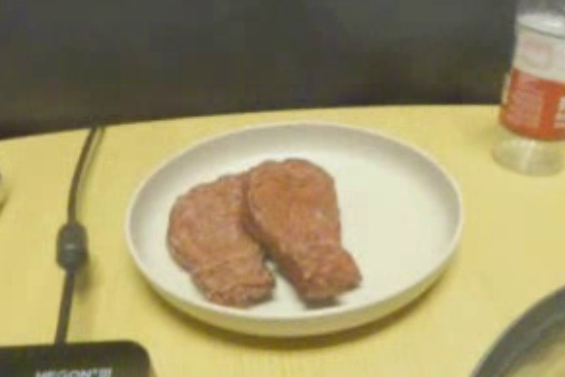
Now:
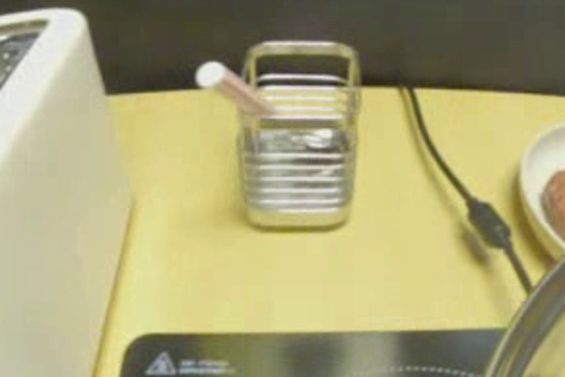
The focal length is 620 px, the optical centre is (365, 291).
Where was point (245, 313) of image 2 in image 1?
out of view
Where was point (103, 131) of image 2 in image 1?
out of view
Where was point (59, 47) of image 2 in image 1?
out of view
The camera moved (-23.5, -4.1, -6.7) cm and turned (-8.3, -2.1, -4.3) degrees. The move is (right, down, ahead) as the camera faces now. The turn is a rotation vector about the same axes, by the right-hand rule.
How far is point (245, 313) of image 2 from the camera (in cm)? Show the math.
In image 1: out of view, so can't triangulate
Depth ≈ 36.9 cm
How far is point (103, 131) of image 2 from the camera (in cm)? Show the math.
In image 1: out of view, so can't triangulate
Depth ≈ 33.6 cm
